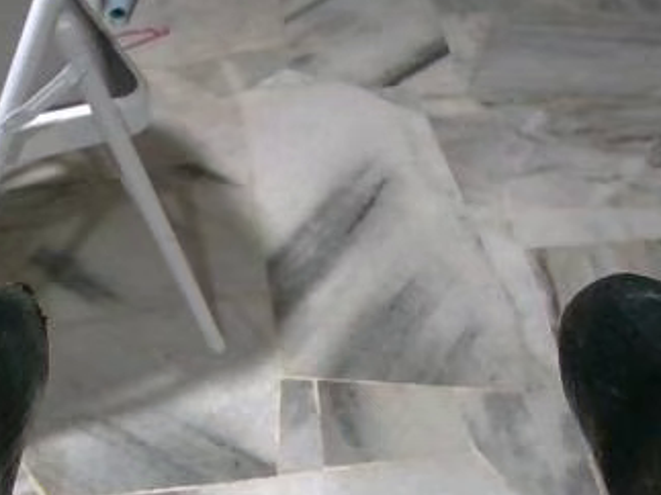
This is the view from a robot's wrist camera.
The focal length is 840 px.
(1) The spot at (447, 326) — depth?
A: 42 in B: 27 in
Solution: A
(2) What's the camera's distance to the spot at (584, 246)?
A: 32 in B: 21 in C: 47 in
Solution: C
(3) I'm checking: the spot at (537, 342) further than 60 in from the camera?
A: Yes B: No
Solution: B
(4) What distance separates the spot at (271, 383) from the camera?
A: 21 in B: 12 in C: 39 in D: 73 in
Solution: C
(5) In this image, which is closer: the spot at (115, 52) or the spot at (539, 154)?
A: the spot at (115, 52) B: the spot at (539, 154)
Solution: A
